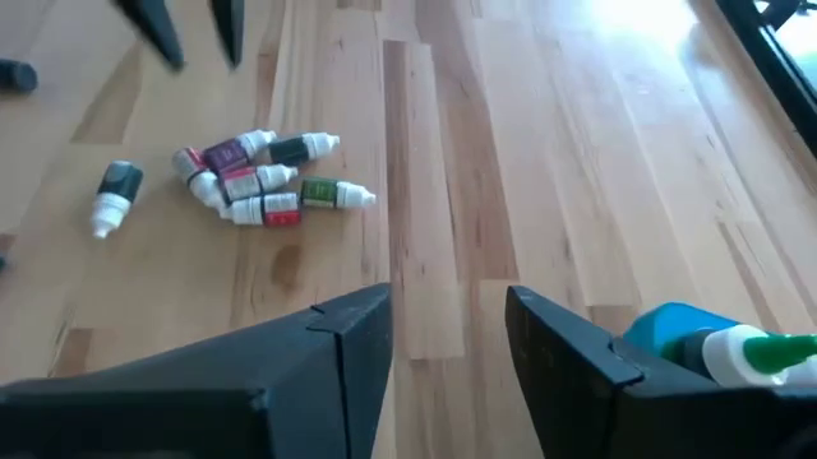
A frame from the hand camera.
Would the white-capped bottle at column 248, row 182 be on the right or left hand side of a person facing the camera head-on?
right
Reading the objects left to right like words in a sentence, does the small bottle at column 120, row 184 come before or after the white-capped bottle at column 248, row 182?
before
